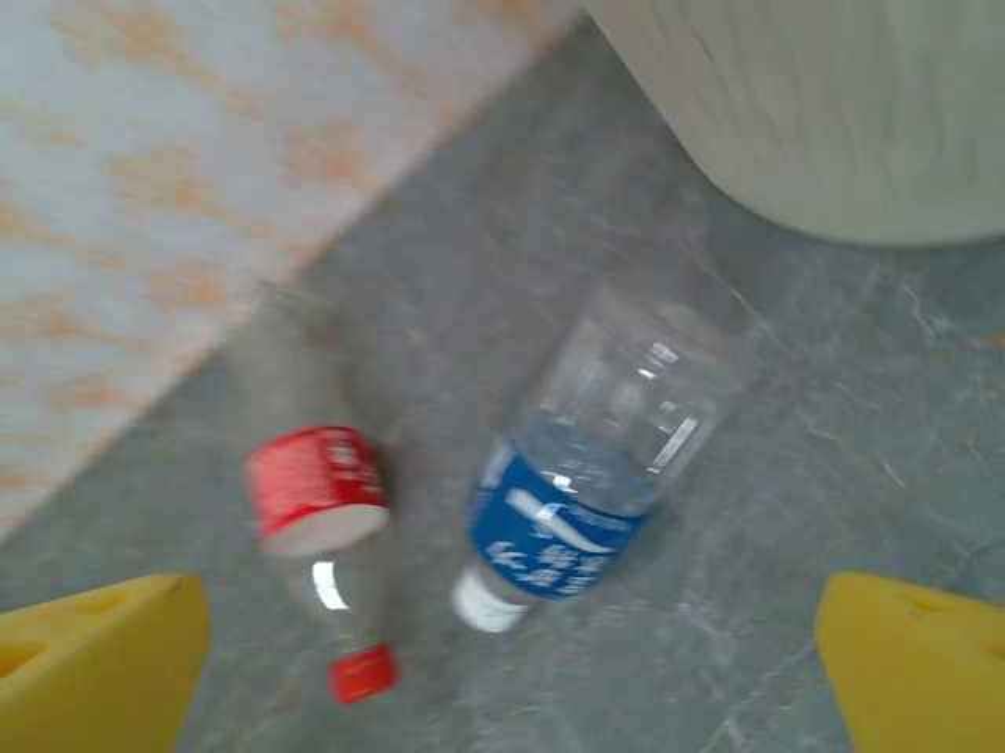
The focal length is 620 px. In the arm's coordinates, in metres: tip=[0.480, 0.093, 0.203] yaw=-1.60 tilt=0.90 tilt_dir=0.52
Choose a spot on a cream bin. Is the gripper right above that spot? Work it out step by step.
Cream bin: at (833, 110)
Spot straight below the gripper: (762, 568)
Gap right in the image ~ 0.052 m
Gap up in the image ~ 0.114 m
Image right, in the arm's axes = (cos(yaw), sin(yaw)) = (cos(-1.60), sin(-1.60)) = (-0.029, -1.000)
Image up, in the arm's axes = (-sin(yaw), cos(yaw)) = (1.000, -0.029)
Move = gap right * image right + gap up * image up = 0.052 * (-0.029, -1.000) + 0.114 * (1.000, -0.029) = (0.112, -0.055) m
Target = tip + move = (0.480, 0.093) + (0.112, -0.055) = (0.592, 0.038) m
Distance to move = sqrt(0.112**2 + (-0.055)**2) = 0.125 m
Lined up (within 0.02 m)? 0.125 >= 0.02, so no
